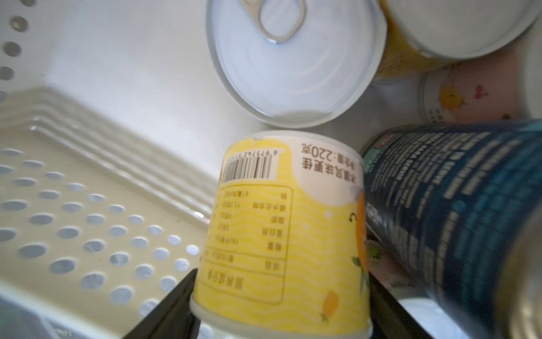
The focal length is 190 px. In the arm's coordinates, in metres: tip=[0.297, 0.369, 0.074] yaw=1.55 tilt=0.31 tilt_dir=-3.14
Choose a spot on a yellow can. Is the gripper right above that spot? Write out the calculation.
Yellow can: at (283, 278)
Spot straight below the gripper: (277, 220)
Gap right in the picture ≈ 0.003 m
Gap up in the picture ≈ 0.023 m, ignoring height (the point only appears below the landing spot because of the viewpoint)
Picture right, in the arm's axes = (cos(yaw), sin(yaw)) = (cos(1.55), sin(1.55)) = (0.021, 1.000)
Picture up, in the arm's axes = (-sin(yaw), cos(yaw)) = (-1.000, 0.021)
Move = gap right × picture right + gap up × picture up = 0.003 × (0.021, 1.000) + 0.023 × (-1.000, 0.021) = (-0.023, 0.003) m
Target = tip + move = (0.297, 0.369) + (-0.023, 0.003) = (0.274, 0.372) m
Distance to move = √((-0.023)² + 0.003²) = 0.023 m
Lined up (within 0.02 m)? 0.023 ≥ 0.02, so no
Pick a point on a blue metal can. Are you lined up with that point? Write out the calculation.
Blue metal can: at (454, 179)
Spot straight below the gripper: (277, 220)
Gap right in the picture ≈ 0.066 m
Gap up in the picture ≈ 0.050 m
Picture right, in the arm's axes = (cos(yaw), sin(yaw)) = (cos(1.55), sin(1.55)) = (0.021, 1.000)
Picture up, in the arm's axes = (-sin(yaw), cos(yaw)) = (-1.000, 0.021)
Move = gap right × picture right + gap up × picture up = 0.066 × (0.021, 1.000) + 0.050 × (-1.000, 0.021) = (-0.049, 0.067) m
Target = tip + move = (0.297, 0.369) + (-0.049, 0.067) = (0.248, 0.436) m
Distance to move = √((-0.049)² + 0.067²) = 0.083 m
Lined up (within 0.02 m)? 0.083 ≥ 0.02, so no
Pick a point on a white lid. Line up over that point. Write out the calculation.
White lid: at (296, 81)
Spot straight below the gripper: (277, 220)
Gap right in the picture ≈ 0.008 m
Gap up in the picture ≈ 0.088 m
Picture right, in the arm's axes = (cos(yaw), sin(yaw)) = (cos(1.55), sin(1.55)) = (0.021, 1.000)
Picture up, in the arm's axes = (-sin(yaw), cos(yaw)) = (-1.000, 0.021)
Move = gap right × picture right + gap up × picture up = 0.008 × (0.021, 1.000) + 0.088 × (-1.000, 0.021) = (-0.088, 0.010) m
Target = tip + move = (0.297, 0.369) + (-0.088, 0.010) = (0.209, 0.379) m
Distance to move = √((-0.088)² + 0.010²) = 0.089 m
Lined up before the move (within 0.02 m)? 0.089 ≥ 0.02, so no
